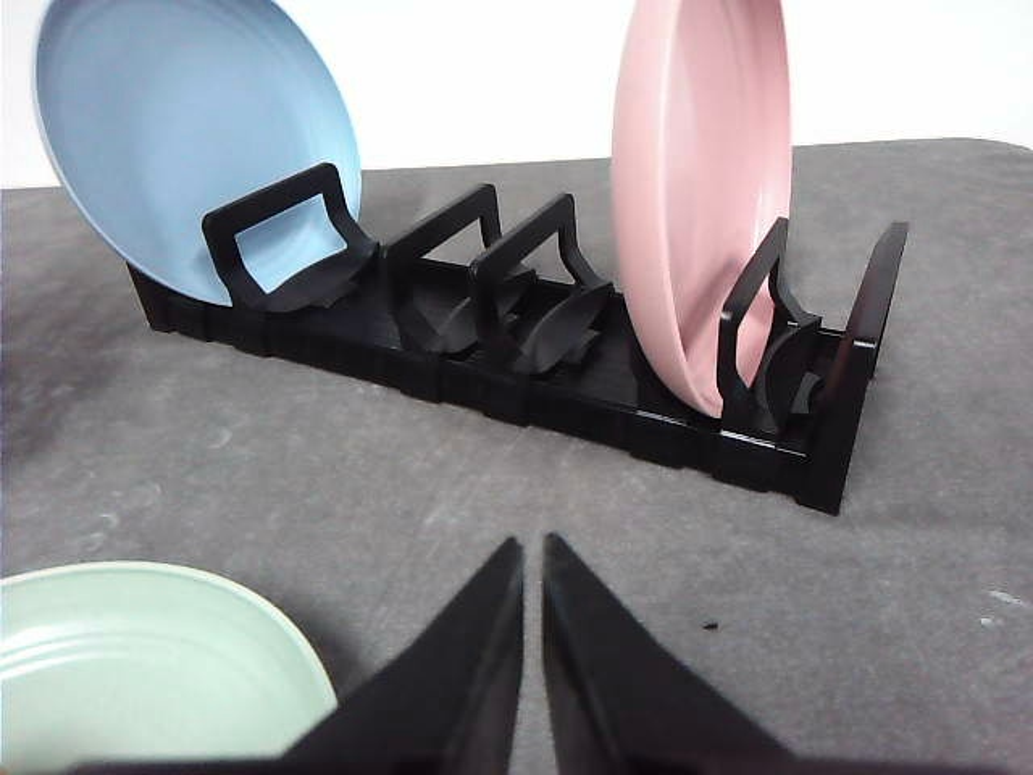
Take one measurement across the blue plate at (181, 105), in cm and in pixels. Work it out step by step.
True size: about 18.6 cm
Opposite edges: (50, 152), (357, 152)
Size in the image = 357 - 50 = 307 px
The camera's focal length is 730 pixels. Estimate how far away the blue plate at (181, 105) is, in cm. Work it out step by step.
Distance = focal length * true size / size in the image = 730 * 18.6 / 307 = 44.2 cm
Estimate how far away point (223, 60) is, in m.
0.45
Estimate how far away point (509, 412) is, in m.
0.35
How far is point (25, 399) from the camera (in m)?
0.39
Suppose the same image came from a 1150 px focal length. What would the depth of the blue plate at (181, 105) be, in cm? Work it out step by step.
Distance = focal length * true size / size in the image = 1150 * 18.6 / 307 = 69.7 cm
